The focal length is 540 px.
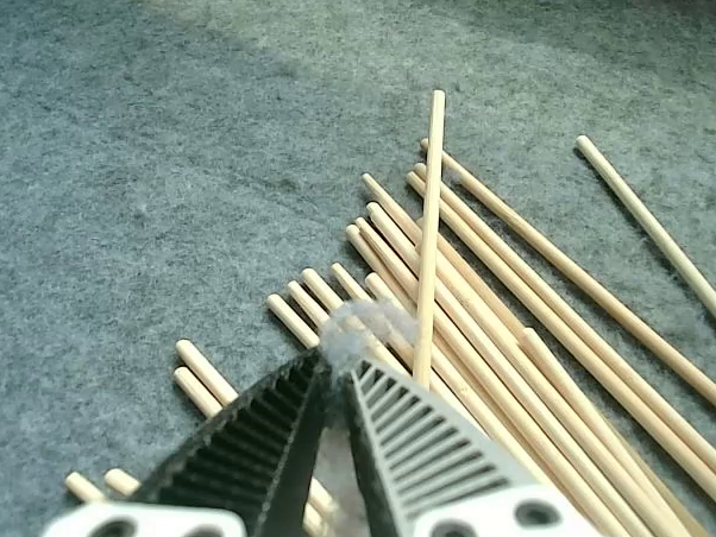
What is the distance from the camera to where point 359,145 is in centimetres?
23.7

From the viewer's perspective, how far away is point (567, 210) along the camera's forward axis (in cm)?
22.0

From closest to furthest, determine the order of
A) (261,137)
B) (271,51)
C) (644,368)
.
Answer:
(644,368), (261,137), (271,51)

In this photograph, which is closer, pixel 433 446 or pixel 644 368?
pixel 433 446

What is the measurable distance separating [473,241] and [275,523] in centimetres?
14.4

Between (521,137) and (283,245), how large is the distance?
0.387 feet

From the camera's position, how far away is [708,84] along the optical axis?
261 mm

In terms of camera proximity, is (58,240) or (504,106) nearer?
(58,240)

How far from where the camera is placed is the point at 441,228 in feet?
0.696

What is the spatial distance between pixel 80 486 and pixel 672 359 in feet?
0.638

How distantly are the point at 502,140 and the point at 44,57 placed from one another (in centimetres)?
22.3

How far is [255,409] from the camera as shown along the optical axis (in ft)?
0.344

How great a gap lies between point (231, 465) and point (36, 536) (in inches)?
4.37

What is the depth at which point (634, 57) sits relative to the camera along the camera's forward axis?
27.1 cm

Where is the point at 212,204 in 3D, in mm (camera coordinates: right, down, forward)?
(-59, -26, 220)

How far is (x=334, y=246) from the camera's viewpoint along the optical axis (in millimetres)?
210

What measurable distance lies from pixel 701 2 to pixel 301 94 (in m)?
0.231

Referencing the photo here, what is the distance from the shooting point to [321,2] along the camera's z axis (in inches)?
11.42

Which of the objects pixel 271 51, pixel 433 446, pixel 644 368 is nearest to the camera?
pixel 433 446

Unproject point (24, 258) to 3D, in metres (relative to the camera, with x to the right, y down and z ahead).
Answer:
(-0.127, -0.004, 0.206)

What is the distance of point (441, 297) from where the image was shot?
19.0 cm

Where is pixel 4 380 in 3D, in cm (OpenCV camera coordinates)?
(-11.9, 3.8, 18.2)

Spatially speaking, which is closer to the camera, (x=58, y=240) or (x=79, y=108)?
(x=58, y=240)
